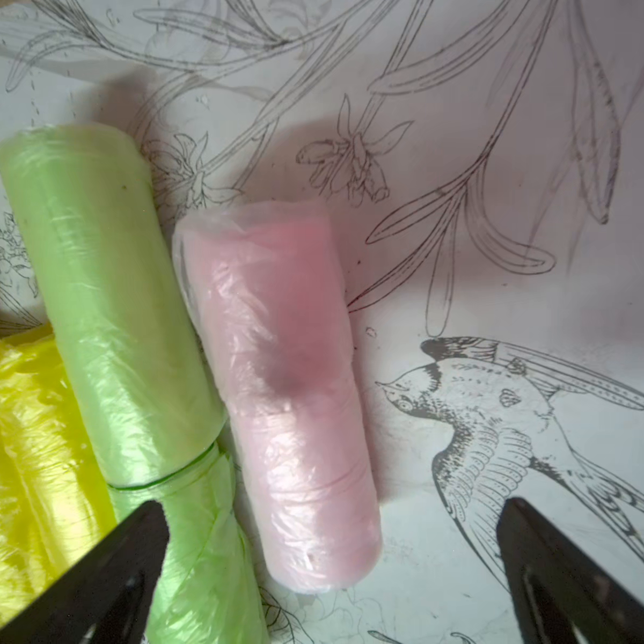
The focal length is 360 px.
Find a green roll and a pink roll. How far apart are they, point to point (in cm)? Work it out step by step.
Green roll: at (73, 170), depth ≈ 13.8 cm
Pink roll: at (256, 256), depth ≈ 11.9 cm
Offset in the image plane ≈ 8.1 cm
Depth offset = 13.8 - 11.9 = 1.9 cm
Distance = √(offset in the image plane² + depth offset²) = √(8.1² + 1.9²) = 8.3 cm
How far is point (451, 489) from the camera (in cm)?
16.4
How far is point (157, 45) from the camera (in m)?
0.16
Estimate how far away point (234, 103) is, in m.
0.15
